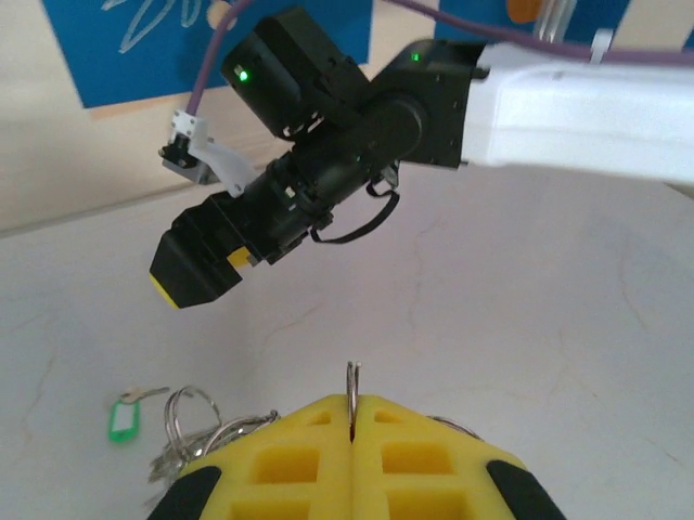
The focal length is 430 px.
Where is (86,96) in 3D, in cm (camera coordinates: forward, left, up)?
(51.6, 32.0, 19.9)

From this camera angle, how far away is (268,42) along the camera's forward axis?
0.263m

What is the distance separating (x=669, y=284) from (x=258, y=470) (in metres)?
0.631

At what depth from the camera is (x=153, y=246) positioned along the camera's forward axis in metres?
0.539

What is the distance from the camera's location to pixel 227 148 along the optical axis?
0.349 metres

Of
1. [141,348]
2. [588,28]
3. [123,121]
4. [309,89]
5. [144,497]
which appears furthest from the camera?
[588,28]

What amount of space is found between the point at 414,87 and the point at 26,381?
1.416 ft

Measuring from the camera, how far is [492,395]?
1.352 feet

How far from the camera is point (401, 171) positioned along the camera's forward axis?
0.694 metres

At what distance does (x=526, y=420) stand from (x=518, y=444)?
27 millimetres

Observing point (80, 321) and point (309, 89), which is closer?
point (309, 89)

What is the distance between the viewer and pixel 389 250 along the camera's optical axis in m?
0.554

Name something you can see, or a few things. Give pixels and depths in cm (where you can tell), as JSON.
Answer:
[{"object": "green-tagged key", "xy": [125, 420], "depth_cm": 37.3}, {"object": "upright keyring", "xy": [352, 377]}, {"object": "white plug", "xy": [187, 128], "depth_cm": 31.4}, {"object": "purple cable", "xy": [206, 66]}]

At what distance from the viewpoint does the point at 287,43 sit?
0.260 meters

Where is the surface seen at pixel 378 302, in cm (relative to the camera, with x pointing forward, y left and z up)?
(49.0, -3.6, -5.0)

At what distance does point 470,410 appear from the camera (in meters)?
0.400

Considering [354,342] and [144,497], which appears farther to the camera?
[354,342]

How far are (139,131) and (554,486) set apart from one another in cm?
62.3
